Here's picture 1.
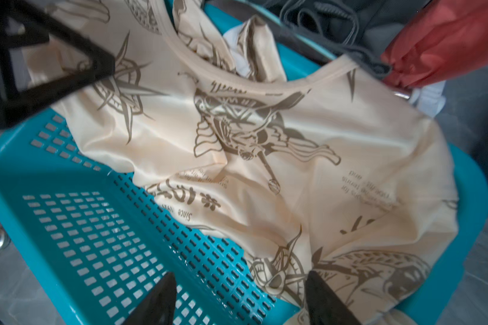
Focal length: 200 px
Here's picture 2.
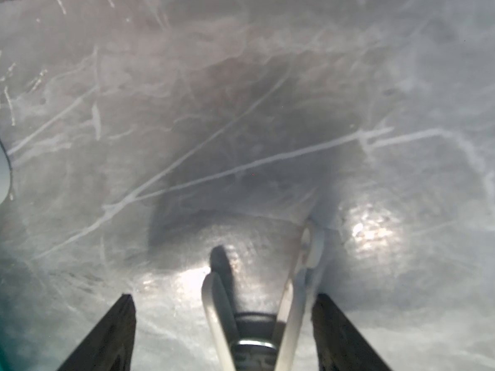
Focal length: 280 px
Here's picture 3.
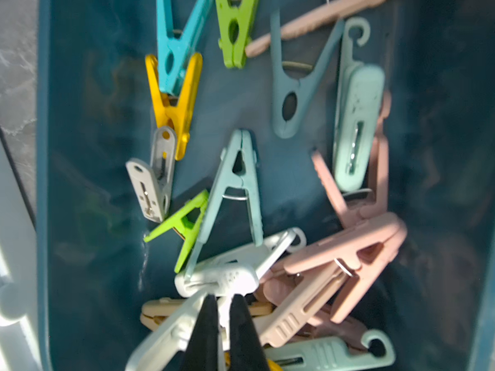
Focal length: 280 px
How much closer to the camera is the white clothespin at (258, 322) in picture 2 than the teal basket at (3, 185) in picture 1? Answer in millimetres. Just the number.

83

